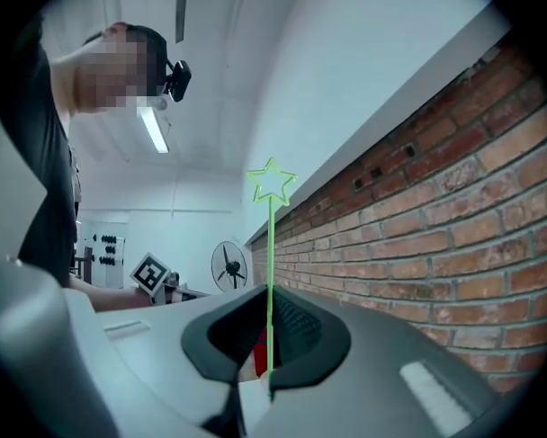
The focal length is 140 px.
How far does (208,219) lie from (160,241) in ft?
3.401

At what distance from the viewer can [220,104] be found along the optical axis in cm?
149.5

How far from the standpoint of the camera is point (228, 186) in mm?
2871

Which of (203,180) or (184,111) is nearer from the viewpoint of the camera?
(184,111)

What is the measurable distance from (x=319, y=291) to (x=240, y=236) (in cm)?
224.5

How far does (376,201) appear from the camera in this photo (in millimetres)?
357

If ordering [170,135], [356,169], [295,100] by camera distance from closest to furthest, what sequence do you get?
[356,169] < [295,100] < [170,135]

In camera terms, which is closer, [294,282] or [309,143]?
[309,143]

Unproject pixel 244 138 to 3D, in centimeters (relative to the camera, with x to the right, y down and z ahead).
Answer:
(-51.1, -141.5, 216.7)

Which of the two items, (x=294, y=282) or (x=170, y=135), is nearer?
(x=294, y=282)

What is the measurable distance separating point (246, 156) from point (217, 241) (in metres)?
1.697

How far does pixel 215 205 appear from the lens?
266.0 centimetres

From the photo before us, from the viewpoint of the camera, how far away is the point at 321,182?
0.513m

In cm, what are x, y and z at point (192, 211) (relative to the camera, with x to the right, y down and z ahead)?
(-163.2, -14.8, 247.4)

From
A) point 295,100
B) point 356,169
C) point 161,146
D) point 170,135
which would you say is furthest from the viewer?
point 170,135

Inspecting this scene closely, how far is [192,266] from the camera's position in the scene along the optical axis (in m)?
2.207

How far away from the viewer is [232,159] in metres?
2.666

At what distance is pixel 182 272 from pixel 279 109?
2.780m

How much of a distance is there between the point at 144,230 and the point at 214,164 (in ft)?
6.608

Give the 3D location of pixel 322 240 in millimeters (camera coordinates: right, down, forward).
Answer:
(228, 100, 607)

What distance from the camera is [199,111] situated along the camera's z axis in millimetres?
1544

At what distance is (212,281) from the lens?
2246 millimetres

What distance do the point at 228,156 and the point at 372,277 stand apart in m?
2.906
